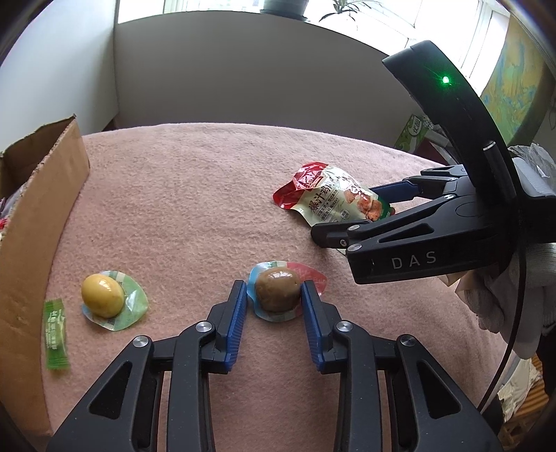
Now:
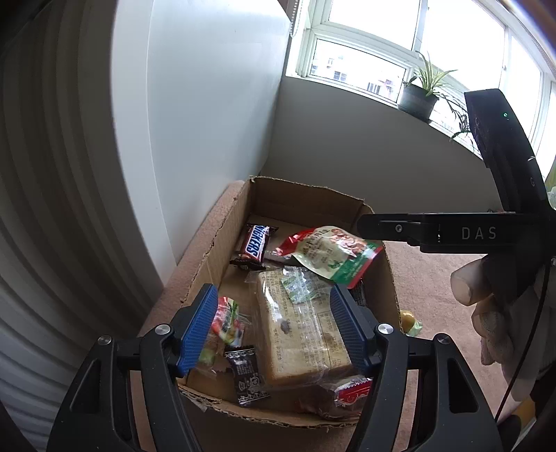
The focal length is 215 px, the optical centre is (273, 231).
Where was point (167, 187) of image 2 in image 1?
out of view
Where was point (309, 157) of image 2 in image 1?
[159, 95]
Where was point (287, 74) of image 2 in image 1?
[121, 20]
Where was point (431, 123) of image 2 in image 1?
[305, 20]
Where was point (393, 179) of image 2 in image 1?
[267, 92]
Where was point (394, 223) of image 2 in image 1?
moved
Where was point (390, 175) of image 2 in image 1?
[261, 88]
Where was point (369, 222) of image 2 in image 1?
moved
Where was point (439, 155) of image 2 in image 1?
[326, 54]
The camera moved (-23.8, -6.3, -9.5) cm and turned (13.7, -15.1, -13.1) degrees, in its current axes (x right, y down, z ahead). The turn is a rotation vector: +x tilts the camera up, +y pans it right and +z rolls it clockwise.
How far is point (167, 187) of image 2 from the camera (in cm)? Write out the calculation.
Same point in image 1: out of view, so can't triangulate
Depth ≈ 18.3 cm
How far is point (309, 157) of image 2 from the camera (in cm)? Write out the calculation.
Same point in image 1: (159, 95)
Lens distortion: too large to triangulate
Depth ≈ 73.1 cm
